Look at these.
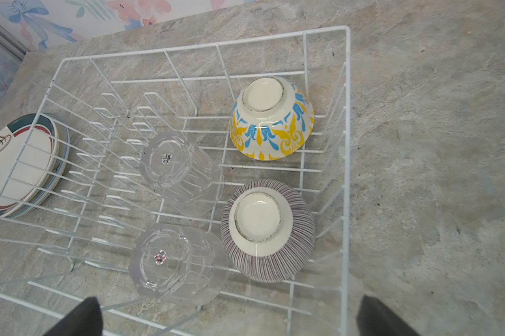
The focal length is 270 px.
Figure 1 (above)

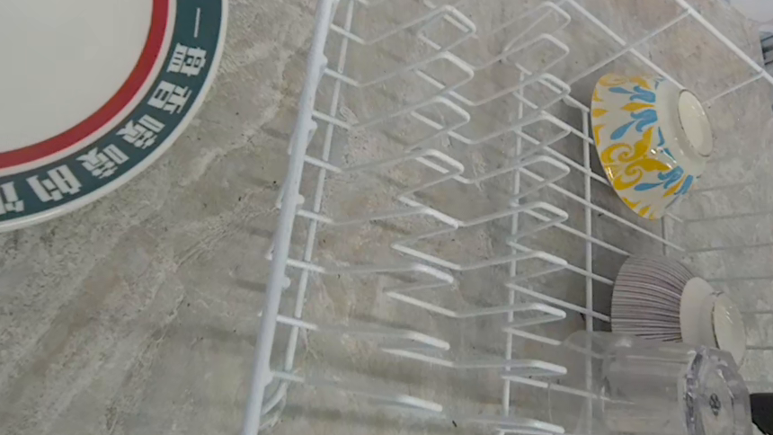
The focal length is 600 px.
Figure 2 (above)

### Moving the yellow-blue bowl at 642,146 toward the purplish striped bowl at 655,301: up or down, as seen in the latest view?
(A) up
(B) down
(B) down

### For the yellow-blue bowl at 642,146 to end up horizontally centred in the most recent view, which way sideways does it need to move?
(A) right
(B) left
(B) left

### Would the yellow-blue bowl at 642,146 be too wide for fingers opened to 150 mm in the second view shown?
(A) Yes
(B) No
(B) No

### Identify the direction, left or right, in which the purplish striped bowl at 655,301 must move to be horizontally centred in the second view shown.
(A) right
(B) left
(B) left

